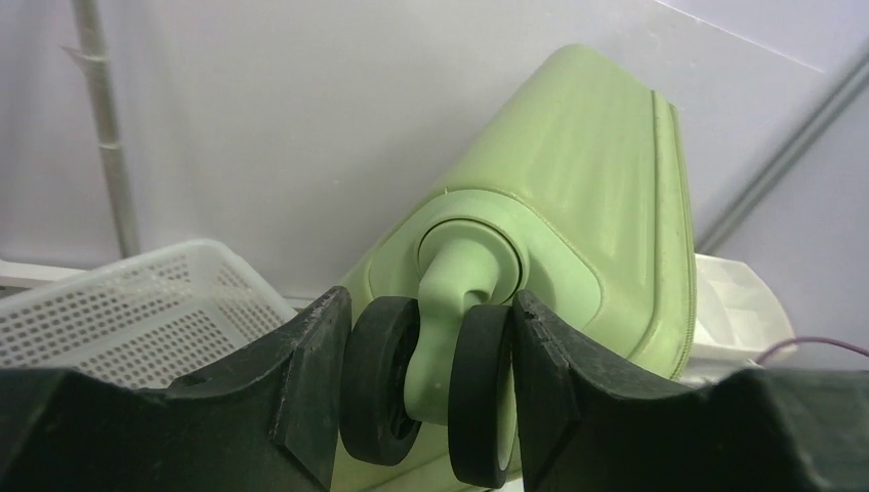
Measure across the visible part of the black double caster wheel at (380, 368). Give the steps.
True size: about 4.6 cm
Edges: (380, 297), (380, 464)
Size in pixels = 464 - 297 = 167 px
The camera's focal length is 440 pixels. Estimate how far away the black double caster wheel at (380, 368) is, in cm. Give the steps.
Depth = focal length * true size / size in pixels = 440 * 4.6 / 167 = 12.1 cm
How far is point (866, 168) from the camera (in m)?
0.649
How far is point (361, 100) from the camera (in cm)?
56.5
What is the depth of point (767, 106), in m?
0.680
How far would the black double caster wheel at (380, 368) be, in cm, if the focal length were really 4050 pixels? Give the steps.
Depth = focal length * true size / size in pixels = 4050 * 4.6 / 167 = 111.6 cm
